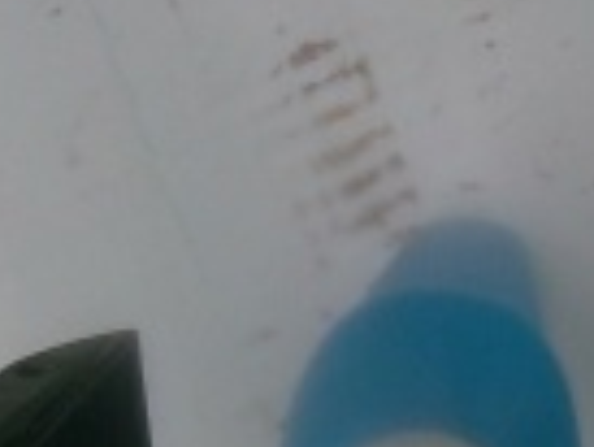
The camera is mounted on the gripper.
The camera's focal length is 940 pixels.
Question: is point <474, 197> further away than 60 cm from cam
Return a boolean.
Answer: False

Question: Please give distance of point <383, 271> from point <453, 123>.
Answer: About 5.3 cm, straight-line.

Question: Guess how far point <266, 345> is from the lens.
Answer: 31.9 cm, roughly.

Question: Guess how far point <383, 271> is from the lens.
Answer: It's 31.1 cm away.

